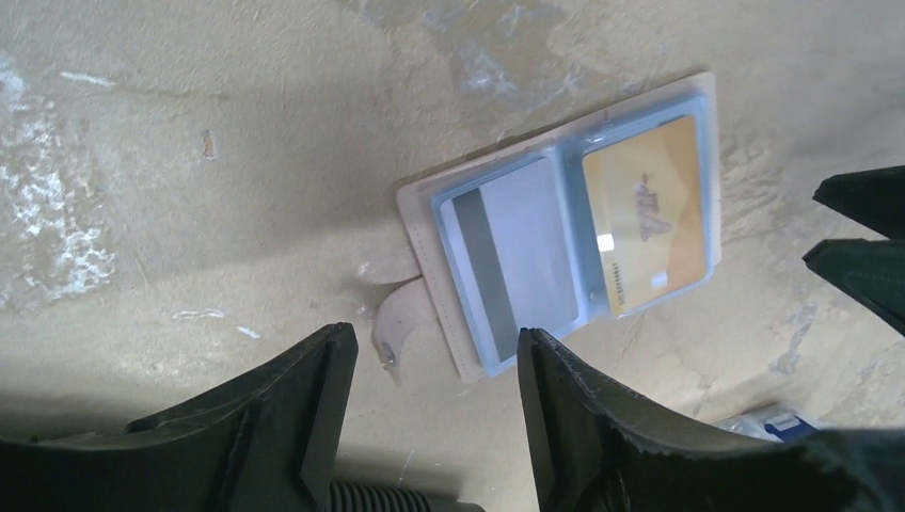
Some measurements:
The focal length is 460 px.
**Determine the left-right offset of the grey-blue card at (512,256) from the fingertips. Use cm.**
3.2 cm right

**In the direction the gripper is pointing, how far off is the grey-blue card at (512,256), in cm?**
5.9 cm

